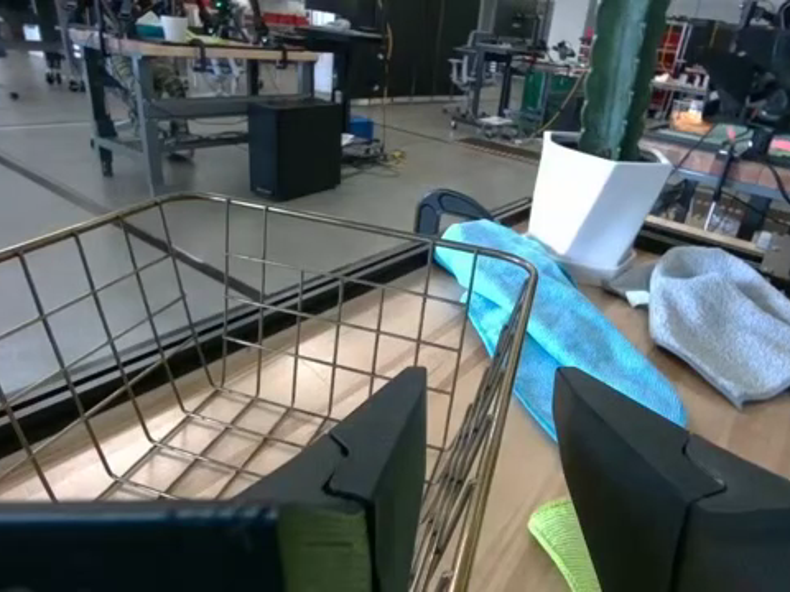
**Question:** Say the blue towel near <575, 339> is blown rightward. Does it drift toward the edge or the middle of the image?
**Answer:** The edge

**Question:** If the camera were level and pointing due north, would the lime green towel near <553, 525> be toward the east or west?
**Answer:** East

